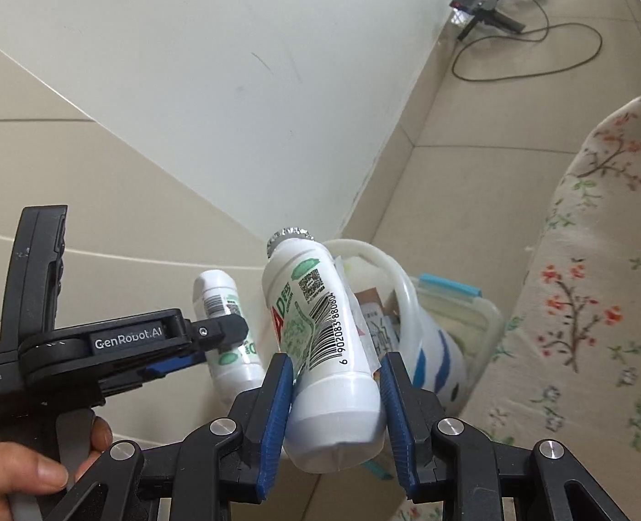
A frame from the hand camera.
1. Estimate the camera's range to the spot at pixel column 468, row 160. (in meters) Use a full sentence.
In this image, the depth of the spot at pixel column 468, row 160 is roughly 0.625 m.
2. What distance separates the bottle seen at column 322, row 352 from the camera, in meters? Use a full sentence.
From the viewpoint of this photo, the bottle seen at column 322, row 352 is 0.117 m away.
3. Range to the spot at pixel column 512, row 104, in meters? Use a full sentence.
From the lens, the spot at pixel column 512, row 104 is about 0.598 m away.
